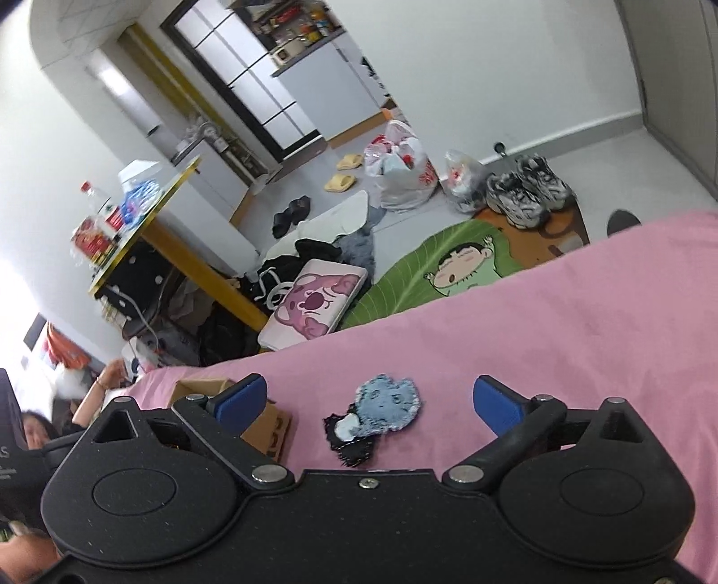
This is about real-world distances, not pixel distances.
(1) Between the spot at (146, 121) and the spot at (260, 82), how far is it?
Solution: About 1.07 meters.
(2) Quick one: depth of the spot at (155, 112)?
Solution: About 2.14 meters.
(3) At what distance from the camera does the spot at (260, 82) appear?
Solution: About 2.36 meters.
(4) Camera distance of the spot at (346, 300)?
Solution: About 1.10 meters.
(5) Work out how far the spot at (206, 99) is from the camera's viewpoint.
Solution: About 2.42 meters.
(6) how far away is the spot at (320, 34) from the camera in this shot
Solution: About 1.88 meters.
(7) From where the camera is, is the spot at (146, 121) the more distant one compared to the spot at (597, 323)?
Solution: Yes.
